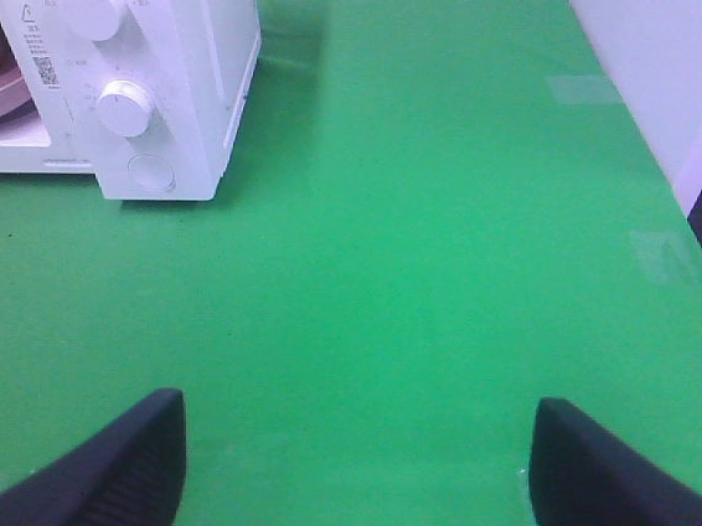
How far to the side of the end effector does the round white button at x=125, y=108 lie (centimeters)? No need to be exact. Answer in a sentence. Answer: Compared with the fingertips, the round white button at x=125, y=108 sits off to the side by 16 cm to the left.
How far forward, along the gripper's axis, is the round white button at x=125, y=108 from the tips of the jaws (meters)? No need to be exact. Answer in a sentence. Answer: Only counting the approach direction, the round white button at x=125, y=108 is forward of the fingertip plane by 0.35 m.
